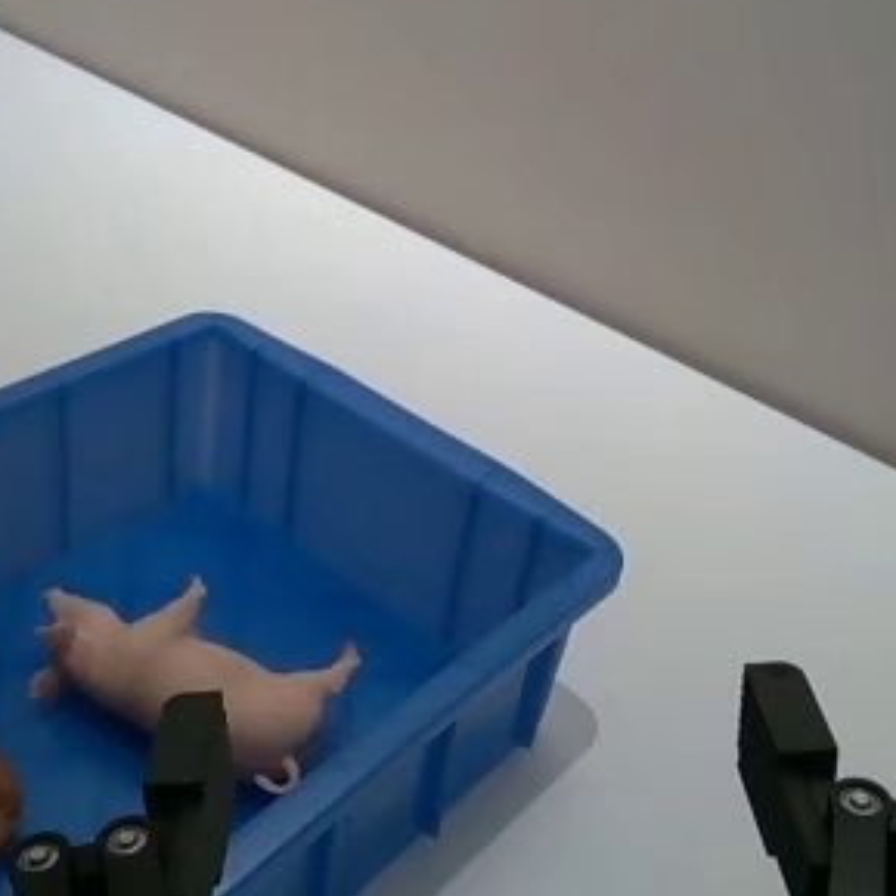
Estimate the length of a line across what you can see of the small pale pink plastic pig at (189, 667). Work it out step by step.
Actual size ≈ 8.4 cm
Endpoints: (51, 611), (318, 719)
Apparent size = √((318 − 51)² + (719 − 611)²) = 288 px
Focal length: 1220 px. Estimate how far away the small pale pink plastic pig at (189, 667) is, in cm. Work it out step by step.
Distance = focal length × actual size ÷ apparent size = 1220 × 8.4 ÷ 288 = 35.6 cm
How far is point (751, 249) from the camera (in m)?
0.59
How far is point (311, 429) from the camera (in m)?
0.40
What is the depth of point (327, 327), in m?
0.56
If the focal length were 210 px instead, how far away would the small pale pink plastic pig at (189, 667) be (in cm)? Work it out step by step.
Distance = focal length × actual size ÷ apparent size = 210 × 8.4 ÷ 288 = 6.1 cm
